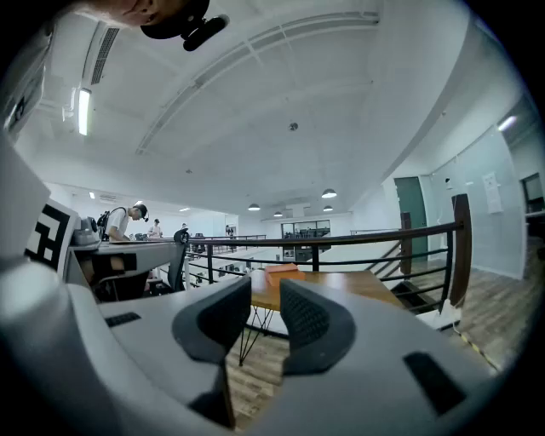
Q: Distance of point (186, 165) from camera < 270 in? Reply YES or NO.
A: YES
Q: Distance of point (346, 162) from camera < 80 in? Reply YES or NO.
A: NO
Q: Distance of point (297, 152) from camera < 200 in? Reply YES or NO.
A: YES
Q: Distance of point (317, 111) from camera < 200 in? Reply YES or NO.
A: YES
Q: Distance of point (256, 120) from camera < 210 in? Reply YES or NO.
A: YES
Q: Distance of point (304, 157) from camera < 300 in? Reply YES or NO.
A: YES
